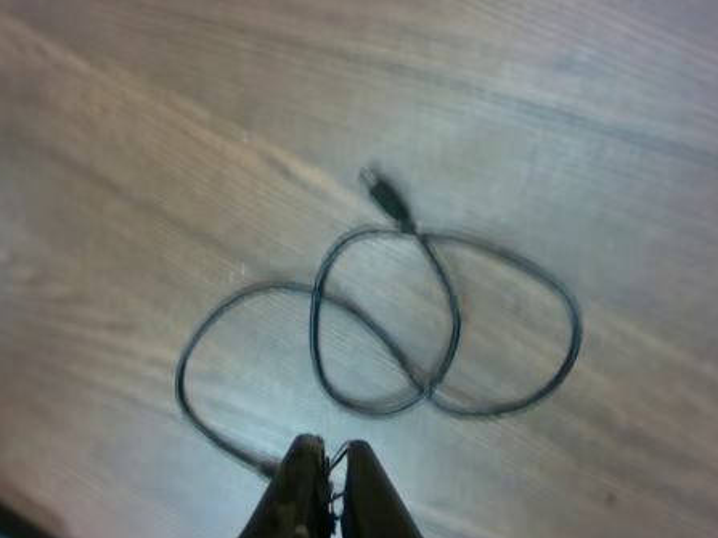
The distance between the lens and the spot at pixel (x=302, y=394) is 14.3 inches.
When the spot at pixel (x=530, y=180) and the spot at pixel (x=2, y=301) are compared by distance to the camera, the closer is the spot at pixel (x=530, y=180).
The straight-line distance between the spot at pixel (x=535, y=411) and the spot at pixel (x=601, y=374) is 1.8 inches.
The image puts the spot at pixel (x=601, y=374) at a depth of 12.7 inches.
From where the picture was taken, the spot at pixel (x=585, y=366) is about 12.8 inches away.
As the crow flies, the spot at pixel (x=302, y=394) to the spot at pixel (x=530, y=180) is 8.1 inches.
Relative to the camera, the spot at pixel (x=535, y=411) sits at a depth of 13.1 inches.
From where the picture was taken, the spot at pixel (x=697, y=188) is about 11.8 inches away.
